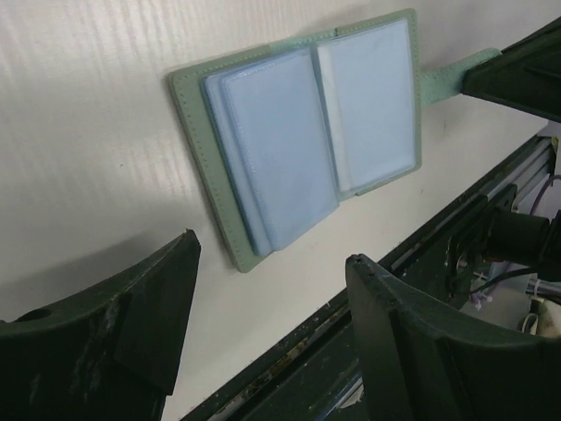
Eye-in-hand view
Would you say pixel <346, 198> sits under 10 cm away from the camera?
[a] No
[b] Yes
a

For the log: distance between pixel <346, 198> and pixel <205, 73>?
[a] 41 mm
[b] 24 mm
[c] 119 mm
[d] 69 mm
c

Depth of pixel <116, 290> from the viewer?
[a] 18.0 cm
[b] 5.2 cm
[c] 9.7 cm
c

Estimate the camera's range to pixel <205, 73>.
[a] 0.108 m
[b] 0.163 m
b

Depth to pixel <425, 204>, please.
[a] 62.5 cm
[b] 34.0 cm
b

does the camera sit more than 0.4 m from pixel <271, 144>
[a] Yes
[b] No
b

